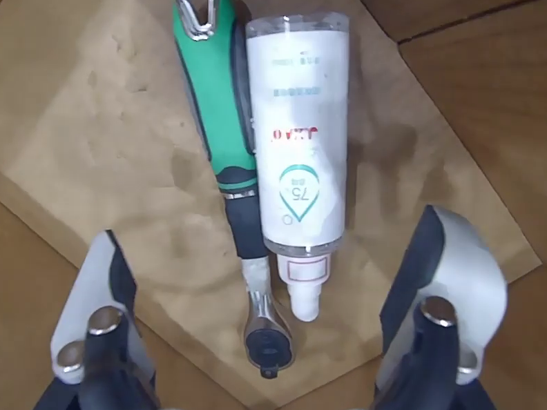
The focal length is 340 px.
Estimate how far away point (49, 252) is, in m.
0.200
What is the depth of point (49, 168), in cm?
18.3
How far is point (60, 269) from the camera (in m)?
0.199
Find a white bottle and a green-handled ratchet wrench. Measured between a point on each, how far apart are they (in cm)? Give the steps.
White bottle: pixel (298, 57), depth ≈ 12.2 cm
Green-handled ratchet wrench: pixel (211, 47), depth ≈ 13.3 cm
Offset across the image ≈ 3.5 cm
Depth offset = 13.3 − 12.2 = 1.1 cm
Total distance = √(offset across the image² + depth offset²) = √(3.5² + 1.1²) = 3.7 cm
